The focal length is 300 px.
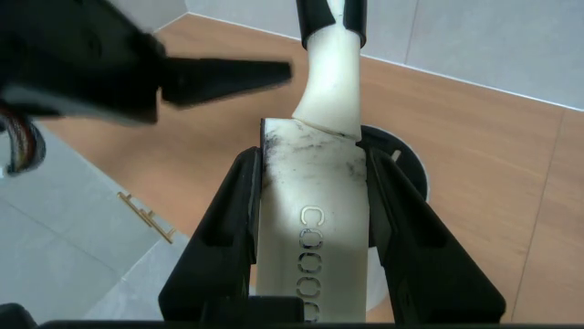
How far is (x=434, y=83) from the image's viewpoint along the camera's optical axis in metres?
0.64

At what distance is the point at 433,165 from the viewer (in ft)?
1.63

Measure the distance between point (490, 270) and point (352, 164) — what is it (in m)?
0.38

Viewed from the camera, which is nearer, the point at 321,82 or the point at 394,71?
the point at 321,82

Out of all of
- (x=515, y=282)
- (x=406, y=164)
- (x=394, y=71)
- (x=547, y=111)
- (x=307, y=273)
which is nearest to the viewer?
(x=307, y=273)

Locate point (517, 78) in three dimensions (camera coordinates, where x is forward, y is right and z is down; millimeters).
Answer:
(562, 437, -163)

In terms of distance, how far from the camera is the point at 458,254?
0.08m

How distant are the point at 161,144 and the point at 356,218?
0.60 metres

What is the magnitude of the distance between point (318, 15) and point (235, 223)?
0.09 metres

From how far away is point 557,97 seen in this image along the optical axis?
21.49 inches

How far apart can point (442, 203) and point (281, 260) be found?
41.4 centimetres

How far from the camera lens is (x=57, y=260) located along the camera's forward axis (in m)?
0.95

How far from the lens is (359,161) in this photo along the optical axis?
121mm

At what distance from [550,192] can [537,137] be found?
0.12 metres

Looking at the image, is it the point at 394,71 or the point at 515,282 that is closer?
the point at 515,282

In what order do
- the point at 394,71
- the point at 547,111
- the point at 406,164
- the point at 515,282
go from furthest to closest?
the point at 394,71
the point at 547,111
the point at 515,282
the point at 406,164

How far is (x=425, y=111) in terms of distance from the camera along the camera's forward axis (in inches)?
22.98

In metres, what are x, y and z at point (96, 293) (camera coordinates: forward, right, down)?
(1.117, -0.732, 0.494)

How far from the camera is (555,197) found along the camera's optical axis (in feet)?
1.43

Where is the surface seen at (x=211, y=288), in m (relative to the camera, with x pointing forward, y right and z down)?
(0.069, -0.018, 0.029)

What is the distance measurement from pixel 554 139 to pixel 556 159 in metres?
0.05

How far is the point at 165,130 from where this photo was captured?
0.66 m

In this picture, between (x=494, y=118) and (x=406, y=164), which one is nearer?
(x=406, y=164)
